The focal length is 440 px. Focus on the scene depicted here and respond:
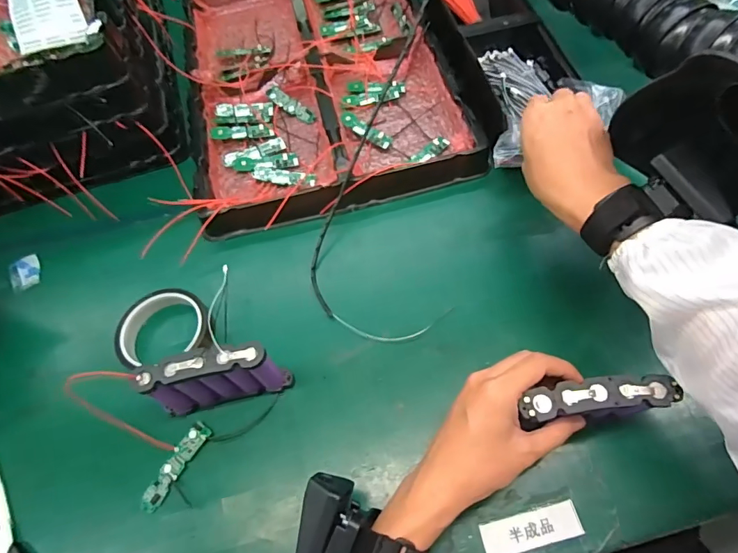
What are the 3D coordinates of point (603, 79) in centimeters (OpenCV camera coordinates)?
(34.8, -29.0, 64.7)

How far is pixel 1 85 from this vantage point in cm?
64.5

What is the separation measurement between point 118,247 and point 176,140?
0.167m

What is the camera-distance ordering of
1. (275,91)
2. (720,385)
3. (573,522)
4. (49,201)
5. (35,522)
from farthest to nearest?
(275,91), (49,201), (35,522), (573,522), (720,385)

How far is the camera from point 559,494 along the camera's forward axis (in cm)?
35.2

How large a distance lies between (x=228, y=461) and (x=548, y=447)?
0.281 meters

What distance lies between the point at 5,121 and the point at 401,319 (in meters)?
0.625

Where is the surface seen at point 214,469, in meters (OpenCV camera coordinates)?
(-0.140, 0.177, 0.399)

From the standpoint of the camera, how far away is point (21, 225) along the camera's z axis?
22.04 inches

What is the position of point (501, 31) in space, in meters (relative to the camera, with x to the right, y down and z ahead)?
(0.174, -0.317, 0.581)

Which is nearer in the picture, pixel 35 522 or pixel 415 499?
pixel 415 499

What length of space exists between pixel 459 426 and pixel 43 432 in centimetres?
39.9

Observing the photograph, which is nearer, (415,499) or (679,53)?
(415,499)

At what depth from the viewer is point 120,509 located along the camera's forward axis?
390mm

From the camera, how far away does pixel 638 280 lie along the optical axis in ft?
0.955

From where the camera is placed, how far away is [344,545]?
29.1 centimetres

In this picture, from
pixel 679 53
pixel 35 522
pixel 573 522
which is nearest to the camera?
pixel 573 522

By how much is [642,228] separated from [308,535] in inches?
12.85

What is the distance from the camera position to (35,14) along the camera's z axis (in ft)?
1.761

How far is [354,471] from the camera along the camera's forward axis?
1.252 ft

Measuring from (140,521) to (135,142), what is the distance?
1.547ft

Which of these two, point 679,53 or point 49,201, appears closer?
point 679,53

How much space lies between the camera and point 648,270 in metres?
0.289
